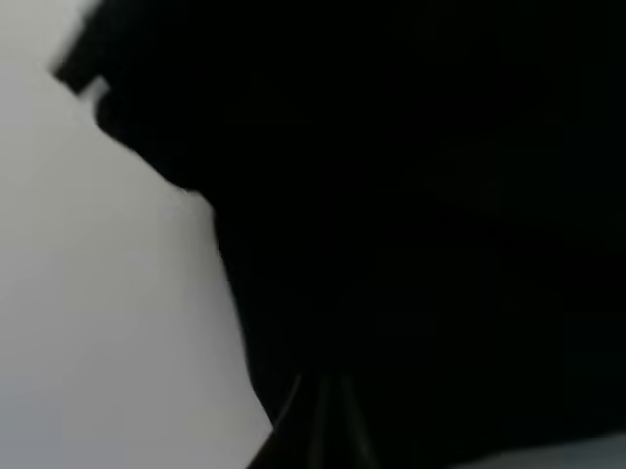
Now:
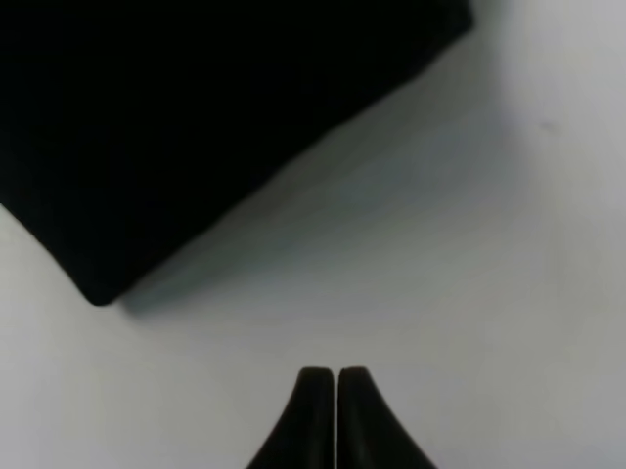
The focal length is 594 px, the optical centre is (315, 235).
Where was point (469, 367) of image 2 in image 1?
out of view
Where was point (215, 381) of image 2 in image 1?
out of view
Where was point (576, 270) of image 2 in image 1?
out of view
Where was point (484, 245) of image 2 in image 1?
out of view
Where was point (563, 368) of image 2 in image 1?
out of view
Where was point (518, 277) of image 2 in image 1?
out of view
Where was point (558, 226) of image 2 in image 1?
out of view
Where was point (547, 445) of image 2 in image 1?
out of view
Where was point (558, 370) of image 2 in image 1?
out of view
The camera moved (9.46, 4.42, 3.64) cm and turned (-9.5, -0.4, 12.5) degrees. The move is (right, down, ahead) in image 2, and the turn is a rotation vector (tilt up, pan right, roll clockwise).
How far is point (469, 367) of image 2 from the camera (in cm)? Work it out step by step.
Same point in image 1: out of view, so can't triangulate
Estimated depth ≈ 21.4 cm
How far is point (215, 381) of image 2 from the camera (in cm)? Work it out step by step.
Same point in image 1: out of view, so can't triangulate
Estimated depth ≈ 22.4 cm
